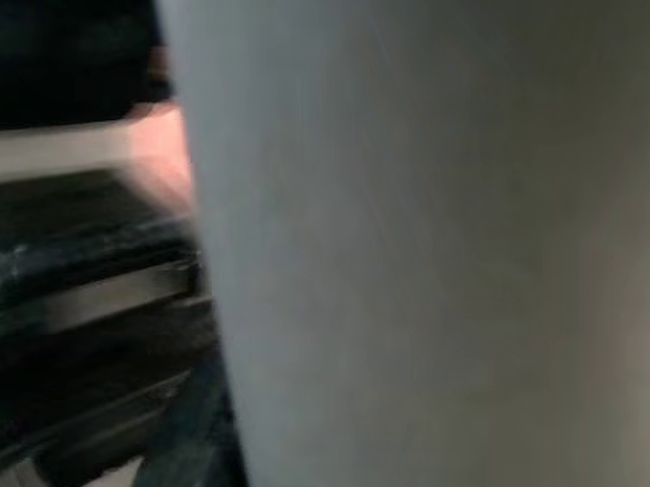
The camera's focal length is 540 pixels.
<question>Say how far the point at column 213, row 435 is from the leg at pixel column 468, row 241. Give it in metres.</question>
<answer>About 0.042 m.</answer>
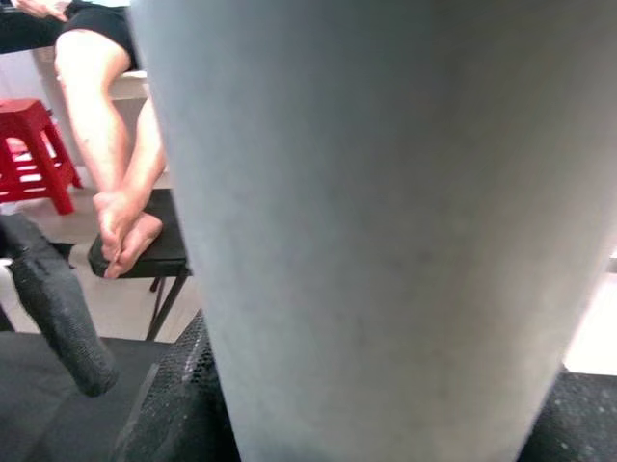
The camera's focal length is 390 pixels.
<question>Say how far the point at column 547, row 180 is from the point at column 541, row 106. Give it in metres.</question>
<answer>About 0.008 m.</answer>
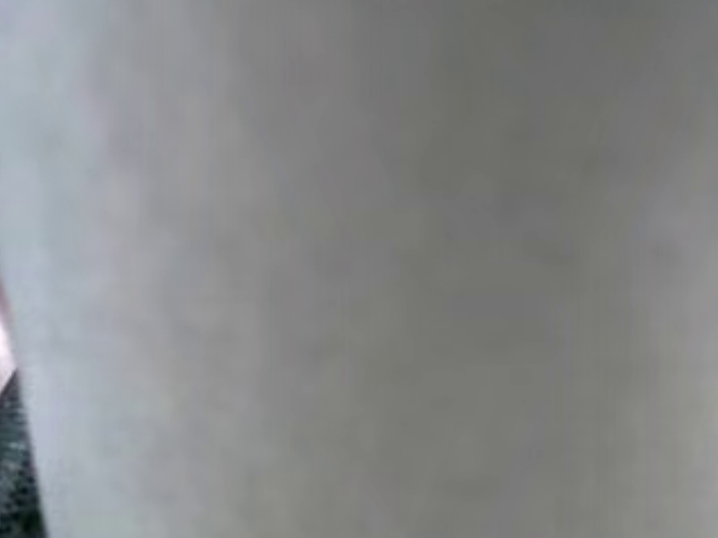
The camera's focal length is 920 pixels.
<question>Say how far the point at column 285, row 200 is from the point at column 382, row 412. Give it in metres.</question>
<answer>About 0.013 m.</answer>
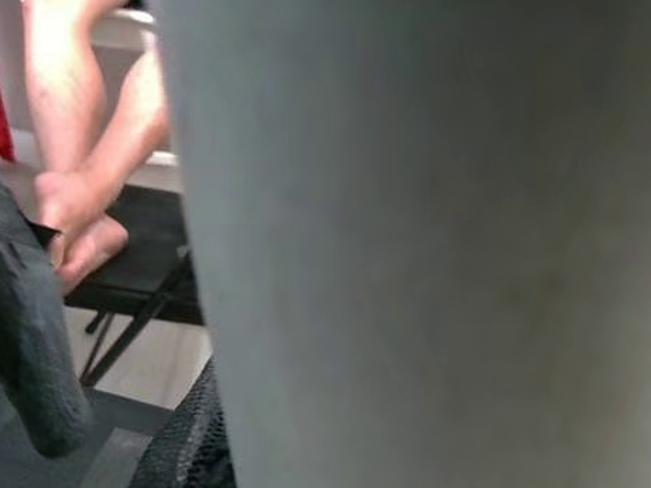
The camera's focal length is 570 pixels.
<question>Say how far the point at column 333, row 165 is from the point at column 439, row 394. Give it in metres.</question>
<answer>About 0.022 m.</answer>
